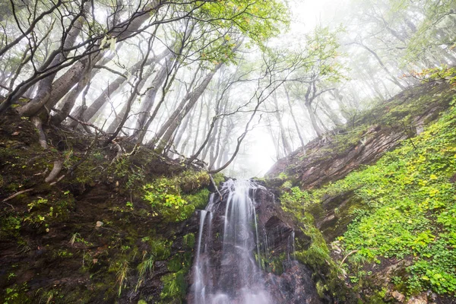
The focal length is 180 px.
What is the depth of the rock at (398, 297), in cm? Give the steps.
Edges: (391, 292), (404, 300)
Actual span ≈ 28.5 cm
Span in pixels = √((404 − 391)² + (300 − 292)²) = 15 px
Distance = focal length × actual span / span in pixels = 180 × 28.5 / 15 = 342.0 cm
